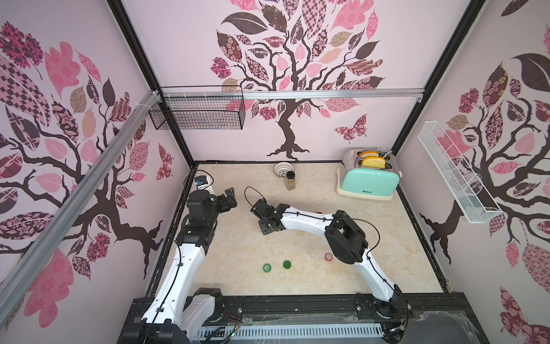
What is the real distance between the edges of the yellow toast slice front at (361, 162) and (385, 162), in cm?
10.7
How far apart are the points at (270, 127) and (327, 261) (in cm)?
70.9
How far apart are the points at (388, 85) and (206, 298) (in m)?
1.098
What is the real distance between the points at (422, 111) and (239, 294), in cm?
114.6
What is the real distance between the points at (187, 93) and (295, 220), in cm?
74.5
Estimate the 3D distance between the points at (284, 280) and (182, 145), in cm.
86.4
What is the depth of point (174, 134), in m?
1.071
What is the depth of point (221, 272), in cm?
84.3
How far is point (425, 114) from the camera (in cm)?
97.7
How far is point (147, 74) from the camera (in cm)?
84.1
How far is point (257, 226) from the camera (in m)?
0.968
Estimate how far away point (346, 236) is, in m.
0.591
